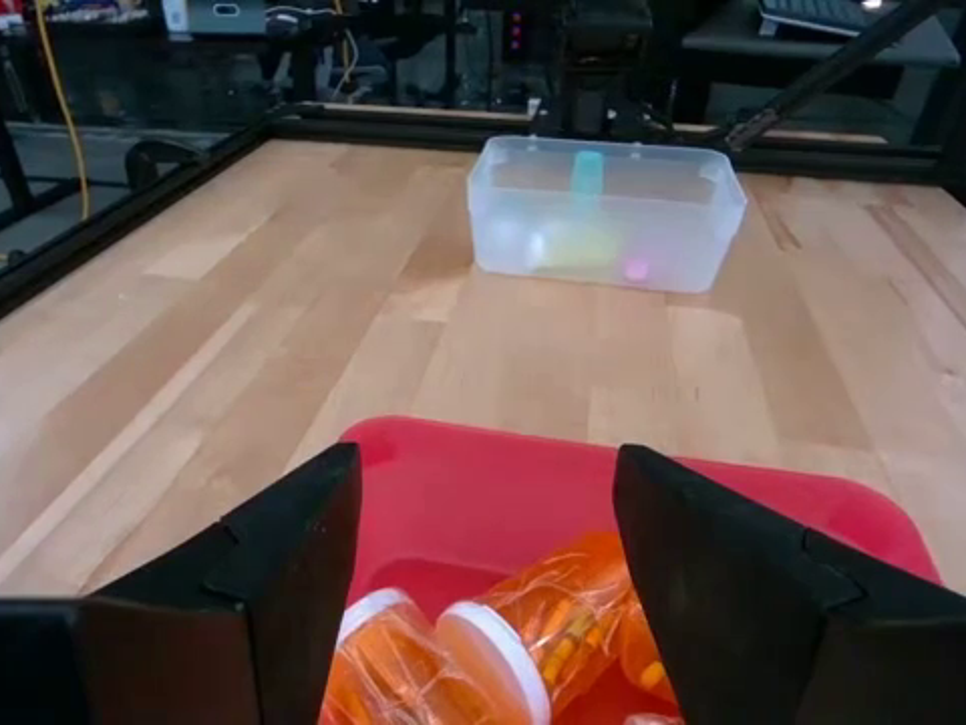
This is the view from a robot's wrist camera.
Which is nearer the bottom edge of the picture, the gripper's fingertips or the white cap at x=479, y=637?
the white cap at x=479, y=637
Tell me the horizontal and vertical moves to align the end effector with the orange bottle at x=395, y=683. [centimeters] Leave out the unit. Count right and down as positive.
(-2.0, 8.8)
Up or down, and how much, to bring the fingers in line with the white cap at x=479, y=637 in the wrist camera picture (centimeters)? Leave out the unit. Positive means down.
8.0
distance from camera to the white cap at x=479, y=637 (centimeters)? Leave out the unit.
18.6
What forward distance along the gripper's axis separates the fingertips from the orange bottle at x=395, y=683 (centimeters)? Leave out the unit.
4.3
